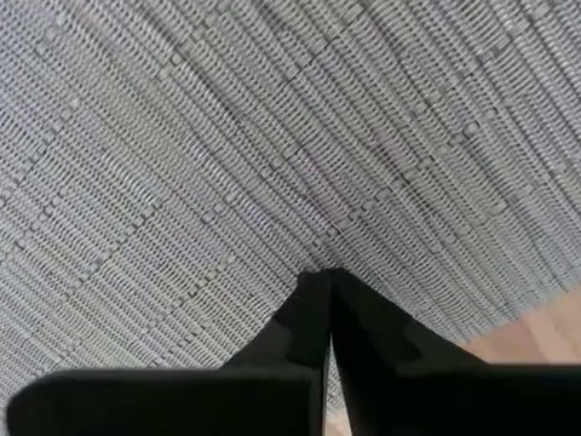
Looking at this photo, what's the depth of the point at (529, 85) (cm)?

About 8.7 cm from the camera.

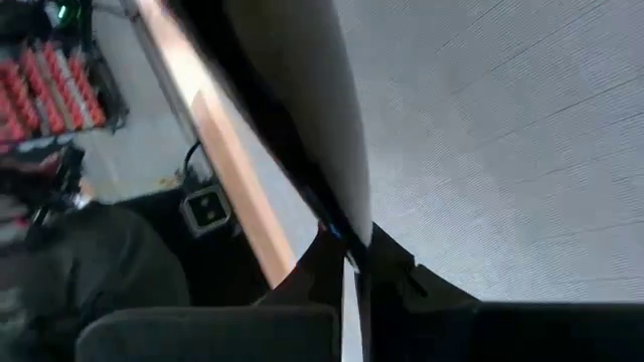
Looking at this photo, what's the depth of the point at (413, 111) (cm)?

About 17.8 cm from the camera.

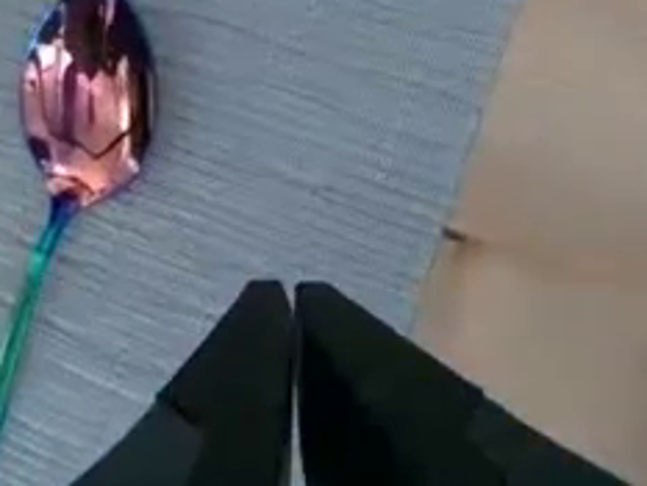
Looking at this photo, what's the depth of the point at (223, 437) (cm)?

About 6.8 cm from the camera.

